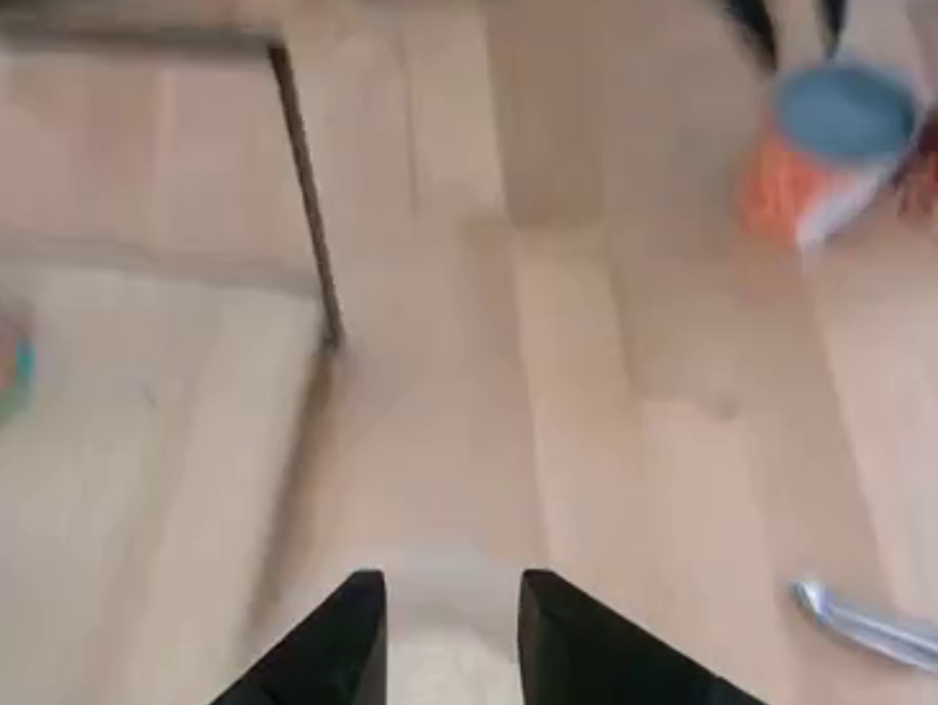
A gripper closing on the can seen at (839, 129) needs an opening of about 5.7 centimetres.
